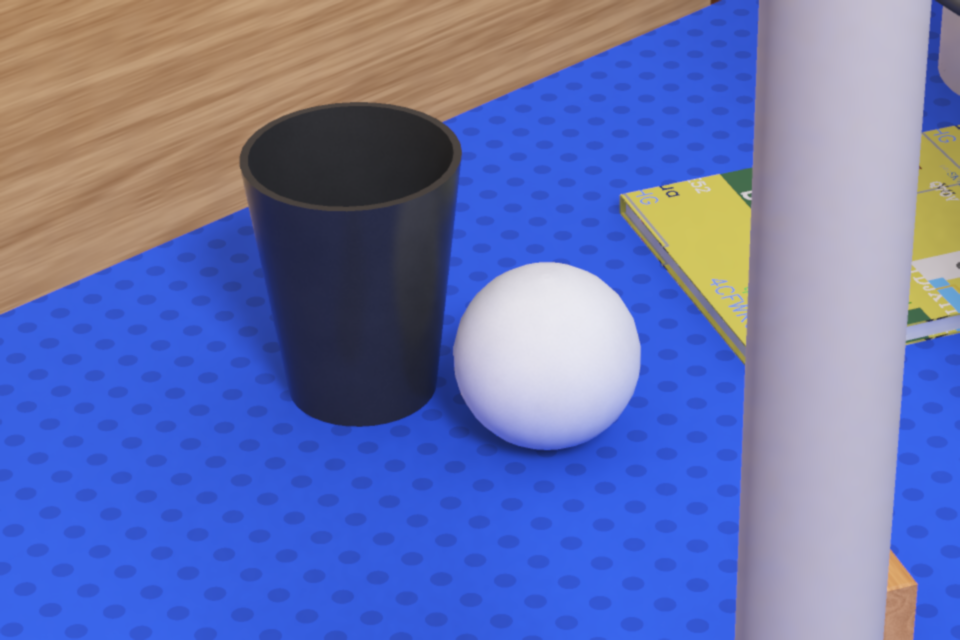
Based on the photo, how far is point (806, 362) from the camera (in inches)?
19.09

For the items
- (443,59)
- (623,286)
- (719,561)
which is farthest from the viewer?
(443,59)

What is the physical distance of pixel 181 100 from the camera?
1451 mm

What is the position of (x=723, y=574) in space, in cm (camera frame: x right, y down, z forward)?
(8.2, 8.6, 92.4)

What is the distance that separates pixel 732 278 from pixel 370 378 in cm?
16.2

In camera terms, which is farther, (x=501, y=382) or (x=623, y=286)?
(x=623, y=286)

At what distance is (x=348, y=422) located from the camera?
1001 millimetres

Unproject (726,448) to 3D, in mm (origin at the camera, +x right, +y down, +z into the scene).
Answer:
(89, 46, 985)

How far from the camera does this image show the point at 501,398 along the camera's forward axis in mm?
953

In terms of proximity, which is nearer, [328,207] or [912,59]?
[912,59]

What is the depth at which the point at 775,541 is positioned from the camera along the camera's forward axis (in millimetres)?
509

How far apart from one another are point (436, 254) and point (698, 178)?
0.195m

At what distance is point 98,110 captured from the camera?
1416 mm

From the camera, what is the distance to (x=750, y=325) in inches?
19.42

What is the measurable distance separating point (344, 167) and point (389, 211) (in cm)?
7.5

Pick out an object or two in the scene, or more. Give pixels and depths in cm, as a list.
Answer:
- ball (547, 356): 94.4 cm

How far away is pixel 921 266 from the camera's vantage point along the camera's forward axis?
1.069 meters

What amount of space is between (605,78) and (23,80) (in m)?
0.322
